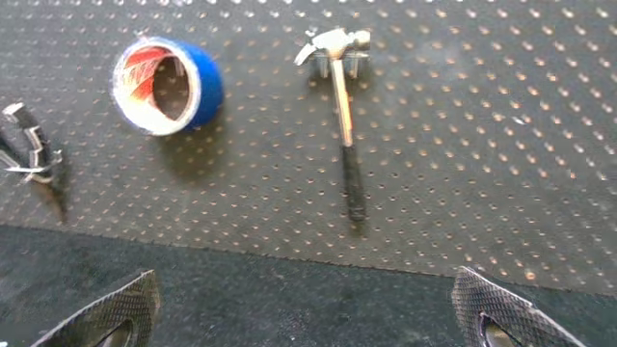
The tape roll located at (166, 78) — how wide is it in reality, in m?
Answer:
Probably around 0.105 m.
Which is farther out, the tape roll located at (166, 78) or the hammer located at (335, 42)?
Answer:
The tape roll is farther.
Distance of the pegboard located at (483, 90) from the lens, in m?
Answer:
Around 0.287 m.
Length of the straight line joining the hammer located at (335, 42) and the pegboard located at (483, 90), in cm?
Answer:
Around 14.2 cm.
